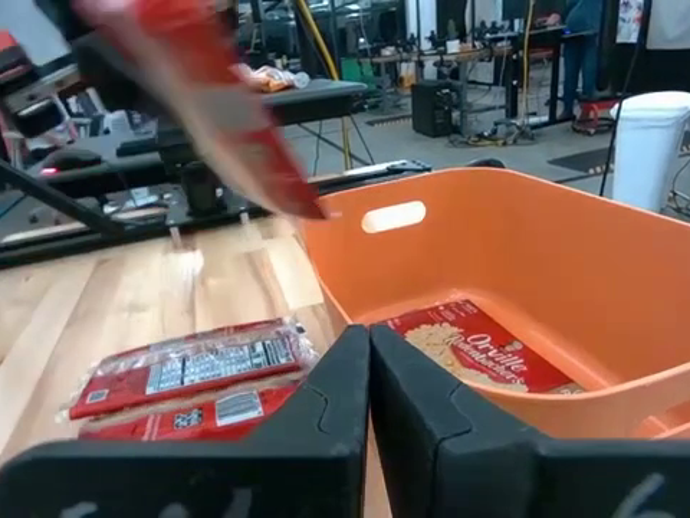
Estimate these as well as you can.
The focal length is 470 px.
distance to the basket at column 561, row 288 minus distance to the surface at column 492, row 394	7 inches.
real distance the basket at column 561, row 288 to the surface at column 311, row 416	13 inches.
farther target (the surface at column 431, row 154, the surface at column 311, row 416)	The surface at column 431, row 154.
3D distance between the surface at column 401, row 487 and the surface at column 492, row 394	4 inches.
the surface at column 676, row 48 depth (from camera)	128 inches.
